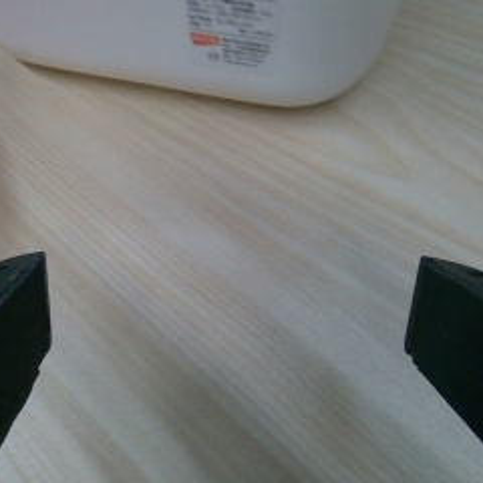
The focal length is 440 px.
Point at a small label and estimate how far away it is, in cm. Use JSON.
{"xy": [234, 25], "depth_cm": 13.3}
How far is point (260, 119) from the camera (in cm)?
17.1
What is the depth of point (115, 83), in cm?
18.8
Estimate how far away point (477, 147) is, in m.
0.16
